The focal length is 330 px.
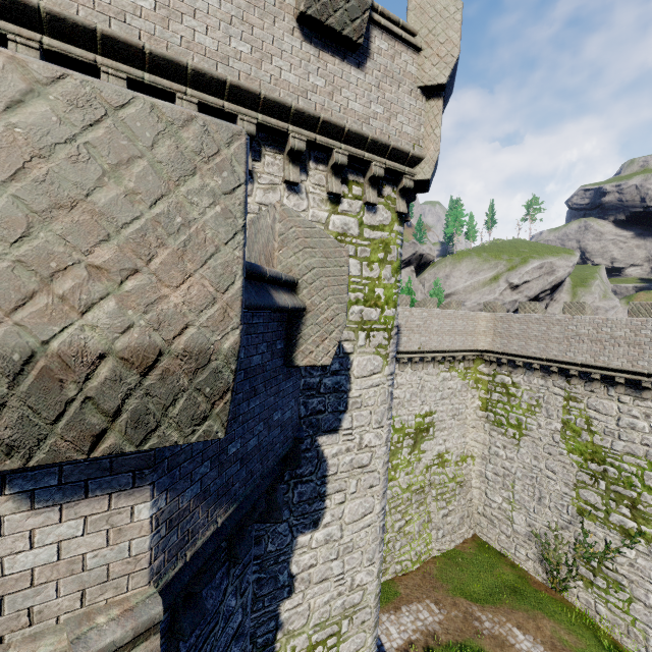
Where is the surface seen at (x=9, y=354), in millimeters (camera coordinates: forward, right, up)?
(1340, -1300, -115)

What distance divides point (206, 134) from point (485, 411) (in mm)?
25327

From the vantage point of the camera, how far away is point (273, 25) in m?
5.88

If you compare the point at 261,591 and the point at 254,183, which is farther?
the point at 261,591

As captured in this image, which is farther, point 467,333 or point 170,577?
point 467,333

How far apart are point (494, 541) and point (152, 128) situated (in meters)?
28.6

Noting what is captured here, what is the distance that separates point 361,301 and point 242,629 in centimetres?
626

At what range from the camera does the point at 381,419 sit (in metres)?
8.31

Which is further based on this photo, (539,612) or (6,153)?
(539,612)

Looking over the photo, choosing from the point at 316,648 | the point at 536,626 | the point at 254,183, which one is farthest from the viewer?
the point at 536,626

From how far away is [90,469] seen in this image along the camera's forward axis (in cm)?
208

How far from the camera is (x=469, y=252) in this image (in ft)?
208

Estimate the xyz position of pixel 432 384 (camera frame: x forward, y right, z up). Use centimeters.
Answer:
(2120, 692, -381)

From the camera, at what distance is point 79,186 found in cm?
140

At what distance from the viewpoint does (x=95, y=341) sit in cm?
147

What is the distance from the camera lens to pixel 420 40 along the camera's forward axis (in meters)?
7.59

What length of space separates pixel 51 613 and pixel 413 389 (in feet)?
65.0

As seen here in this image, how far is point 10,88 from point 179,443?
1.78 metres

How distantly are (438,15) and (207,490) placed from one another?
10370mm

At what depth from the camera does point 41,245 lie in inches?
53.2

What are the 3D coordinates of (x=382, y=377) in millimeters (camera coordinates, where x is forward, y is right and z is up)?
(8234, 1428, -1299)

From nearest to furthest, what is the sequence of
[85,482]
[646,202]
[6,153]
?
[6,153] → [85,482] → [646,202]

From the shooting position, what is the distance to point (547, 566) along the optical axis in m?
19.3
